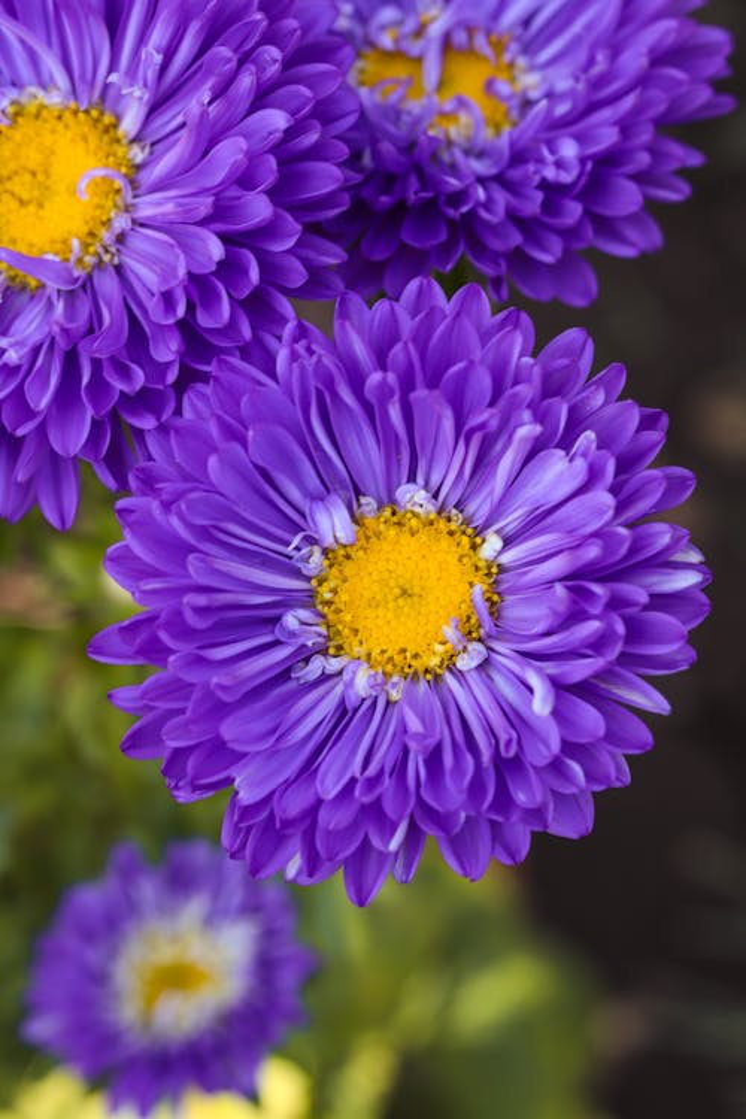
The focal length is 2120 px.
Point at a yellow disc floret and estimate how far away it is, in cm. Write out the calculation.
Position in the image: (405, 593)
Edge pixels: (328, 637), (482, 543)
Size in pixels = √((482 - 328)² + (637 - 543)²) = 180 px
Physical size ≈ 2.0 cm
Depth = focal length × physical size / size in pixels = 2120 × 2.0 / 180 = 23.6 cm
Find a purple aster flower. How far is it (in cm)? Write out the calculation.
Position in the image: (405, 590)
Edge pixels: (194, 795), (619, 366)
Size in pixels = √((619 - 194)² + (795 - 366)²) = 604 px
Physical size ≈ 6.4 cm
Depth = focal length × physical size / size in pixels = 2120 × 6.4 / 604 = 22.5 cm
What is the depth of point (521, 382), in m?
0.224
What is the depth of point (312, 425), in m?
0.228
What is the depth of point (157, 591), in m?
0.222
